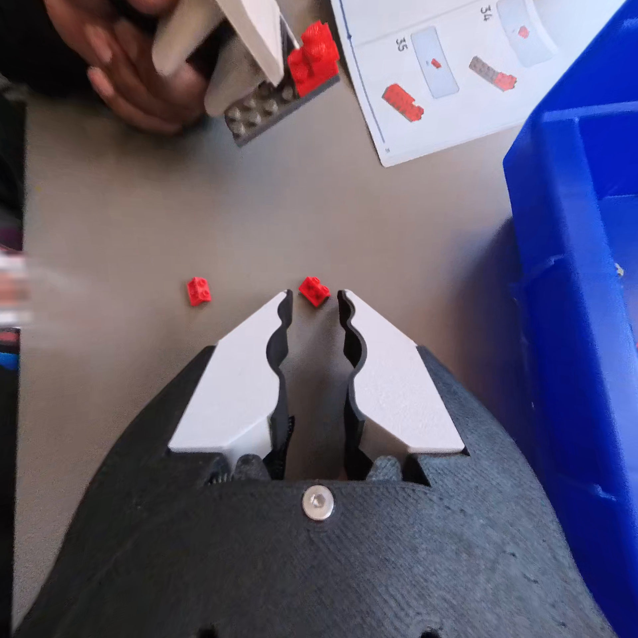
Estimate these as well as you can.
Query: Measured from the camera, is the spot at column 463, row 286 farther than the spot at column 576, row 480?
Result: yes
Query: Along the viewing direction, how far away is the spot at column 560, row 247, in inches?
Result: It's roughly 3.8 inches from the lens.
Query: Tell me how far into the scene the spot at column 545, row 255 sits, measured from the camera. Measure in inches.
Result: I'd say 4.1 inches.
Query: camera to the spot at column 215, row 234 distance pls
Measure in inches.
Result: Maybe 7.2 inches.
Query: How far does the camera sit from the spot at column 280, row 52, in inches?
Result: I'd say 3.9 inches.
